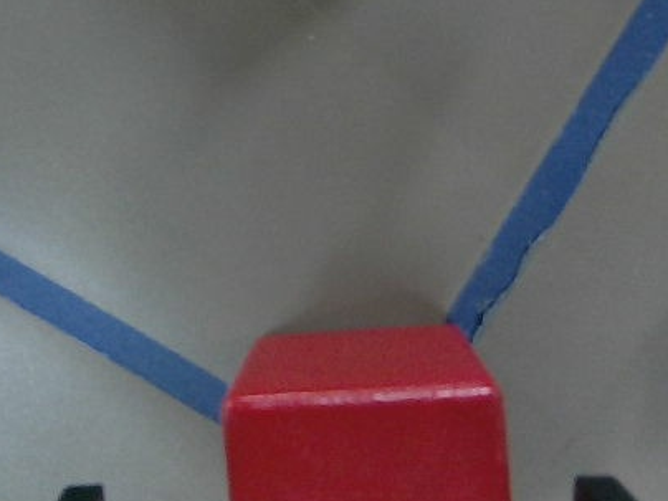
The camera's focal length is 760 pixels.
Query: Compare the depth of point column 402, row 76 and point column 367, row 440; which is closer to the camera?
Result: Point column 367, row 440
Query: Can you tell if point column 62, row 17 is more than 10 cm away from the camera?
Result: Yes
Query: How far back from the lens is point column 81, row 319?
Result: Approximately 18.5 cm
Query: What distance separates point column 62, row 17 from point column 0, row 268?
Result: Approximately 6.3 cm
Query: If I drew a straight line from point column 367, row 440 to point column 10, row 98, how long would it be?
Result: Approximately 11.7 cm
Query: In this picture, how far from the camera is point column 0, row 268?
Result: Approximately 18.4 cm
